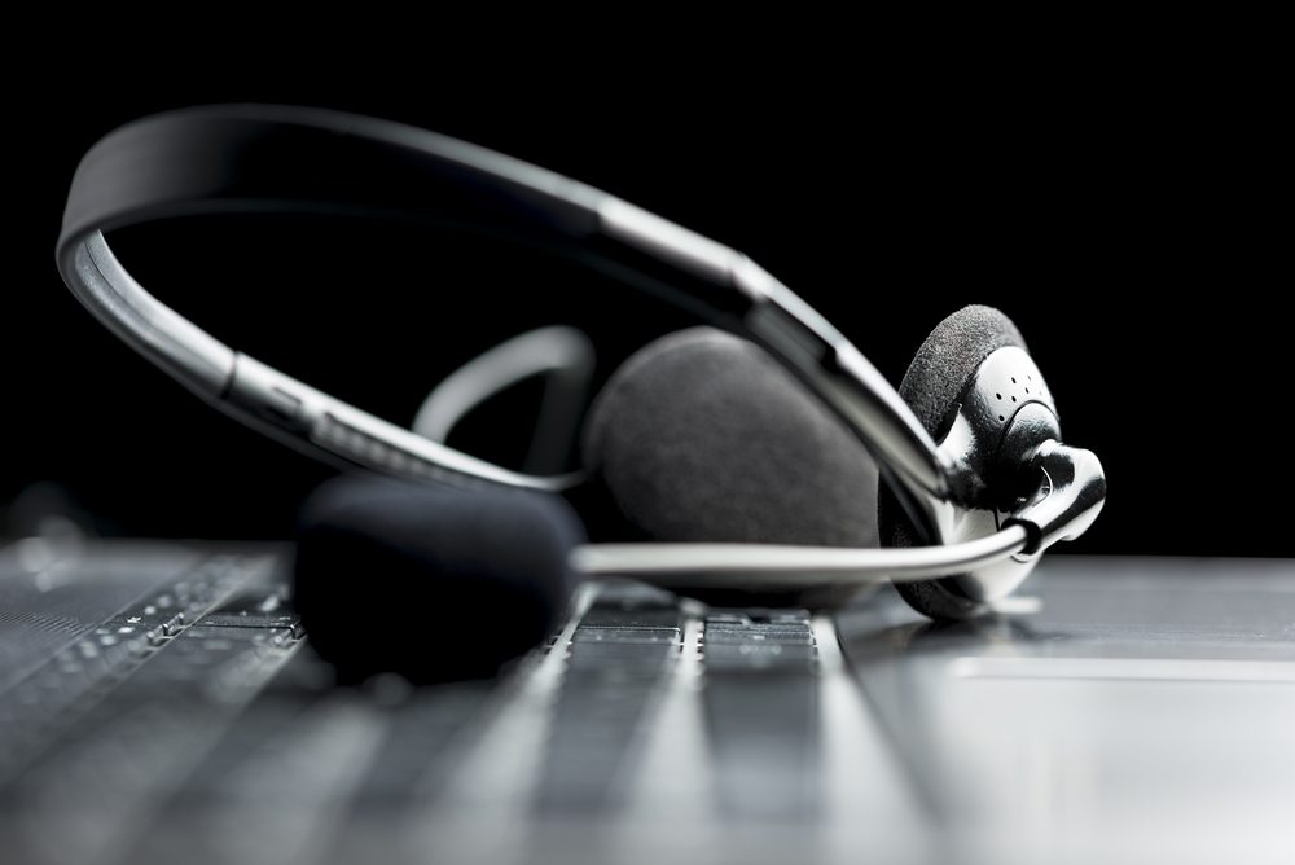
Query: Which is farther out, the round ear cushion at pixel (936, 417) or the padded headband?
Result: The round ear cushion.
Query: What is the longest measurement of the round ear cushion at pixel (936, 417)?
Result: 0.054 m.
